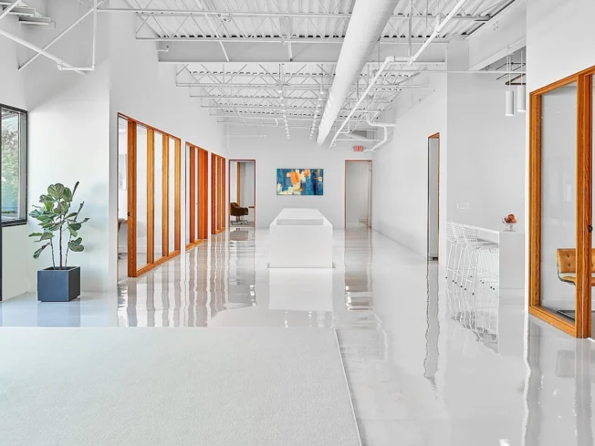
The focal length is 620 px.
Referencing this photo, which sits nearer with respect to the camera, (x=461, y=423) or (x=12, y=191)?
(x=461, y=423)

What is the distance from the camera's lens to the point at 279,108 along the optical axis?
63.0 ft

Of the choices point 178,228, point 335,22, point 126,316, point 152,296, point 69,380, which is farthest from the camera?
point 178,228

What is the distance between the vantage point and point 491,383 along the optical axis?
4628 mm

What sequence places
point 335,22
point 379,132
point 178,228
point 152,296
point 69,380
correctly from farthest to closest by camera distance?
1. point 379,132
2. point 178,228
3. point 335,22
4. point 152,296
5. point 69,380

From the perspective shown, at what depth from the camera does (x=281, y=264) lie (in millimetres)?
11142

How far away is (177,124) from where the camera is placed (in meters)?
13.5

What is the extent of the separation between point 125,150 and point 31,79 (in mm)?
1753

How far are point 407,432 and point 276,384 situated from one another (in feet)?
3.78

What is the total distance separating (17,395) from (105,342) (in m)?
1.53

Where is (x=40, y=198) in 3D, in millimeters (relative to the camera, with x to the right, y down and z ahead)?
(-3302, -322, 7909)

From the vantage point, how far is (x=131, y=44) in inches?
379

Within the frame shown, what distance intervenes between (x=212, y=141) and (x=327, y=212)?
6104 mm

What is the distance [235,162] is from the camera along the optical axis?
25.4m

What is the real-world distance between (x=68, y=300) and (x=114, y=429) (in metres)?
4.60

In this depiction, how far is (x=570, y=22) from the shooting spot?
614 cm

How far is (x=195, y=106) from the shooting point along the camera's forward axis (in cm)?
1583

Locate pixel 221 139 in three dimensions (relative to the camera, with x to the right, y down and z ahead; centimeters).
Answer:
(-266, -294, 2136)

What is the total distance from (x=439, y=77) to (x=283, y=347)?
26.0ft

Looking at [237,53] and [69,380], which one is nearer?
[69,380]

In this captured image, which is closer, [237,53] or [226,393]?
[226,393]

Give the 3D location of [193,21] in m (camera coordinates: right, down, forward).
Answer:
(-1.76, -3.39, 10.18)

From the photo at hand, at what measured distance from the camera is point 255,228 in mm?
22476
